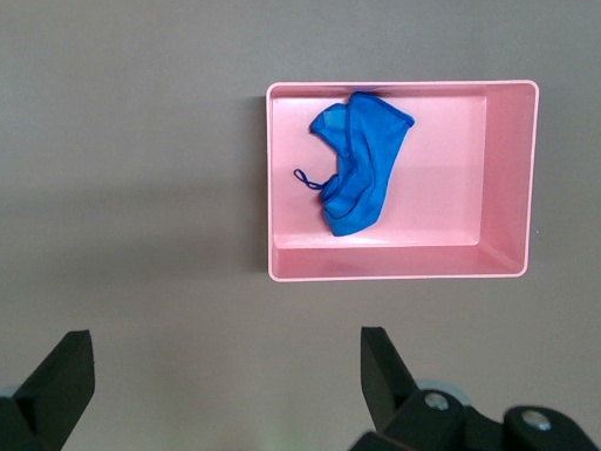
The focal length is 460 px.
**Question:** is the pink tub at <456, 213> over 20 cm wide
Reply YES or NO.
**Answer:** YES

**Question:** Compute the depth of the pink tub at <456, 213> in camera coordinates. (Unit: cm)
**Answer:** Approximately 64.7 cm

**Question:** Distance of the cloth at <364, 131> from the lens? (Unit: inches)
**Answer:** Approximately 23.7 in

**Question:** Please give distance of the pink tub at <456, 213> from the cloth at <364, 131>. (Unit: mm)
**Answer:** Approximately 188 mm

